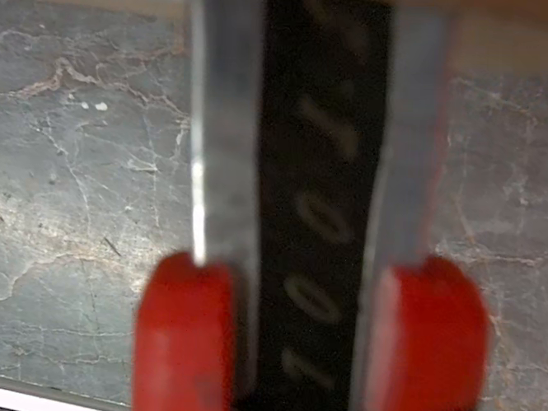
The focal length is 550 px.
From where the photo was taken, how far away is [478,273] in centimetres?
24.1

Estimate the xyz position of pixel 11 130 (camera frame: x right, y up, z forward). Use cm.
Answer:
(-9.8, 2.5, 21.0)

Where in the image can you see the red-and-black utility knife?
(307, 382)

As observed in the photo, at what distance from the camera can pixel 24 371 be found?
23.4 centimetres

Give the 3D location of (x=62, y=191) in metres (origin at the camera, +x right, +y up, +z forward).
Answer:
(-0.082, 0.004, 0.217)

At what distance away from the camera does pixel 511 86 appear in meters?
0.22

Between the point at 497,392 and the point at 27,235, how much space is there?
0.714 ft

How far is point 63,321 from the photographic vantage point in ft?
0.75

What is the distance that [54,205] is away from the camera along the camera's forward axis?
0.22 metres

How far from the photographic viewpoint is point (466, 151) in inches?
8.97

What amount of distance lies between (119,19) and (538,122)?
6.47 inches

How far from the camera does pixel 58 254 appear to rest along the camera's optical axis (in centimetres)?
22.3

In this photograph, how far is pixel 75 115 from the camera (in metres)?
0.21
